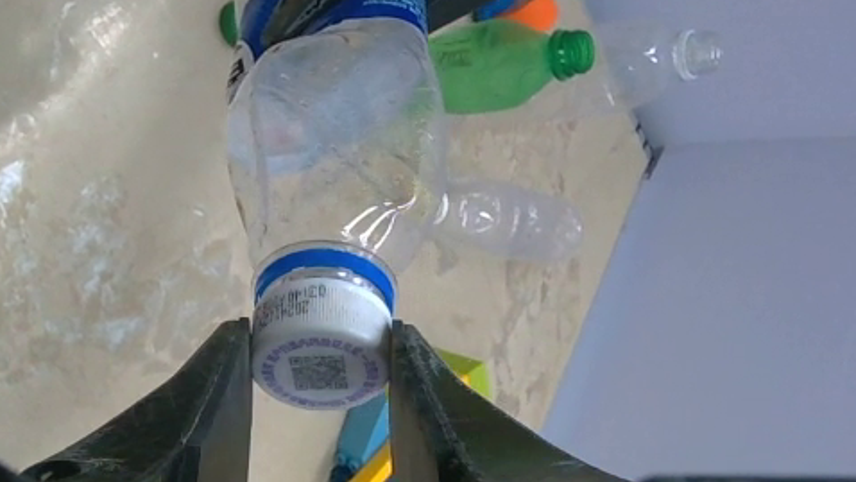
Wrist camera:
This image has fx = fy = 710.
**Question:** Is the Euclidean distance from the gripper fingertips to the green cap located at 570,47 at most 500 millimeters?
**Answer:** Yes.

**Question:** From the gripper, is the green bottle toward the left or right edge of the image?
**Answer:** Right.

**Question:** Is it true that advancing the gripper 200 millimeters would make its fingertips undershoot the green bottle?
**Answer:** Yes.

